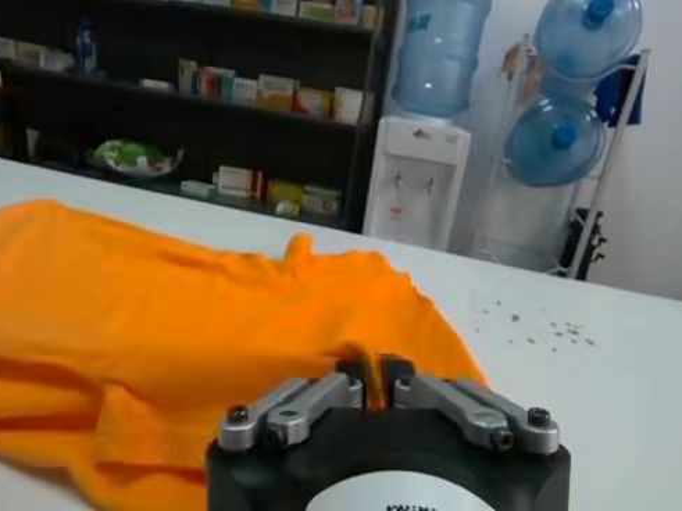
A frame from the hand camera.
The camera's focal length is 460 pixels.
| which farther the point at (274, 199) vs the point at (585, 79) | the point at (274, 199) |
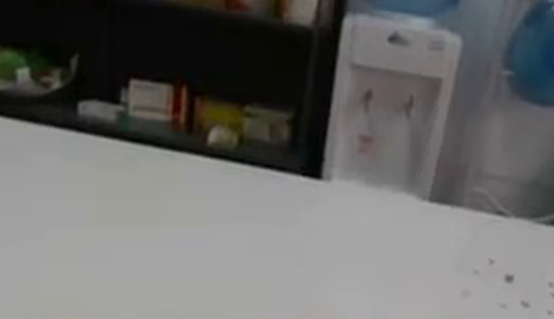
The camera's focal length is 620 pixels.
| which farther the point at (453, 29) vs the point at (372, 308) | the point at (453, 29) |
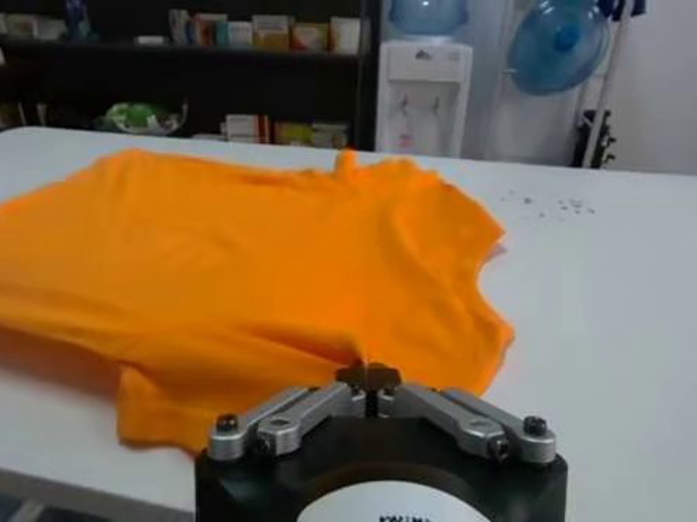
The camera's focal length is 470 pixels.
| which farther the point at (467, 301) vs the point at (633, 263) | the point at (633, 263) |
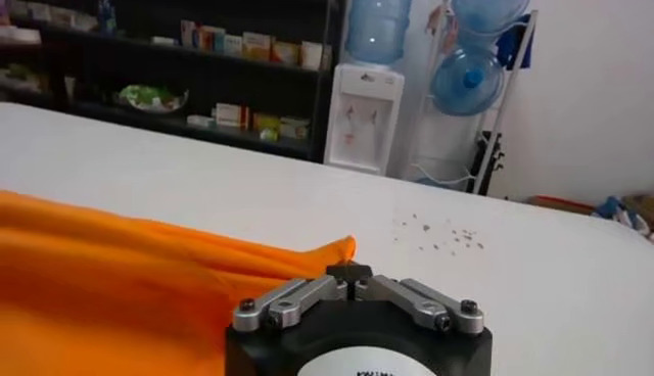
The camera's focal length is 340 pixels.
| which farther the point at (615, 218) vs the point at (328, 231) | the point at (615, 218) |
